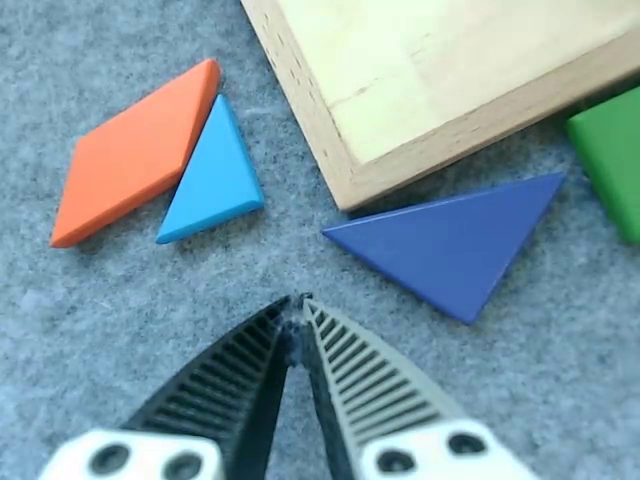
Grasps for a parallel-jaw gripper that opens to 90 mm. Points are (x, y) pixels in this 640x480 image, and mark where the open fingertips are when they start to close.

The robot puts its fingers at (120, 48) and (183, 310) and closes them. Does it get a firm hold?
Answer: Yes

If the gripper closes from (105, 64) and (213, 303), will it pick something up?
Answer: Yes

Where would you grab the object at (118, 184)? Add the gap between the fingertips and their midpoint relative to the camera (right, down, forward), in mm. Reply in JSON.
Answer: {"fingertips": [[116, 86], [181, 281]], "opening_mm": 66, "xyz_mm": [-54, -19, 142]}

